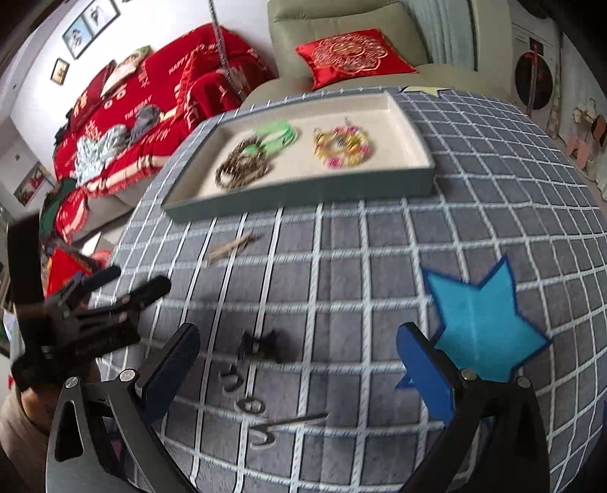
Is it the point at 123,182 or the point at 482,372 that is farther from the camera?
the point at 123,182

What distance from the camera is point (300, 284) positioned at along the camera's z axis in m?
0.177

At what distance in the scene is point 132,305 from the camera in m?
0.133

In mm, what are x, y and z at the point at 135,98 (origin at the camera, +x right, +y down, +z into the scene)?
(-1181, -1170, 1081)

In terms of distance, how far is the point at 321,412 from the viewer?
12.4 centimetres

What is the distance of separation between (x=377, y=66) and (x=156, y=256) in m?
0.924

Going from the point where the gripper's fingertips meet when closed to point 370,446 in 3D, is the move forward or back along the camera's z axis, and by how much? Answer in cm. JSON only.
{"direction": "back", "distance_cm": 2.6}

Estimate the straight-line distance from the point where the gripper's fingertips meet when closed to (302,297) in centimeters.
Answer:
4.2

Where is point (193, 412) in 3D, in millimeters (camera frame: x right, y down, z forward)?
(-82, 121, 141)

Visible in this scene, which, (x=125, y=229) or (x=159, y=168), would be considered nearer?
(x=125, y=229)

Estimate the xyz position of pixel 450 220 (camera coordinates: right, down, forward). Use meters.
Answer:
(0.132, -0.033, 0.168)

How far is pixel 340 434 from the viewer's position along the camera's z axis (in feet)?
0.371

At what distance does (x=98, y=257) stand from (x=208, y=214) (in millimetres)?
842

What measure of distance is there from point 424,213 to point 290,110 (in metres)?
0.269

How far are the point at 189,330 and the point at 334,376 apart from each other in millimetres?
93

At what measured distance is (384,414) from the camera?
4.43 inches

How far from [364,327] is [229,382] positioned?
10.5 cm

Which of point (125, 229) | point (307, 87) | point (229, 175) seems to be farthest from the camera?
point (307, 87)

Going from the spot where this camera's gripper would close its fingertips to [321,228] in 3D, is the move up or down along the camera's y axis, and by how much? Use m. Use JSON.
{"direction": "up", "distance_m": 0.063}

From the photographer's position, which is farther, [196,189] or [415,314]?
[196,189]

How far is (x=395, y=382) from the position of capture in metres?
0.122

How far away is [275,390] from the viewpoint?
0.458 feet

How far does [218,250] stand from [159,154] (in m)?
1.045

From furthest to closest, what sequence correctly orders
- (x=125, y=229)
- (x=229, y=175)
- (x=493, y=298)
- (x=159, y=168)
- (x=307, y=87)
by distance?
1. (x=159, y=168)
2. (x=307, y=87)
3. (x=125, y=229)
4. (x=229, y=175)
5. (x=493, y=298)

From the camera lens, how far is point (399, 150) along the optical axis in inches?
8.99

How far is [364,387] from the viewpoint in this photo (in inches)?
4.97

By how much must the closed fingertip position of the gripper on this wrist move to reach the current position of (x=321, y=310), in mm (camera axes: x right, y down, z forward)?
(16, -1, 33)
